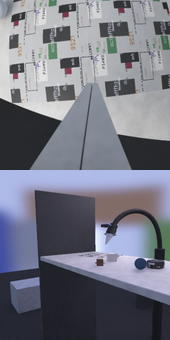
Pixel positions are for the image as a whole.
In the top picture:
Prompt: Is the sheet of paper less than 7 centimeters away from the gripper tips or not? Answer yes or no.
Response: No.

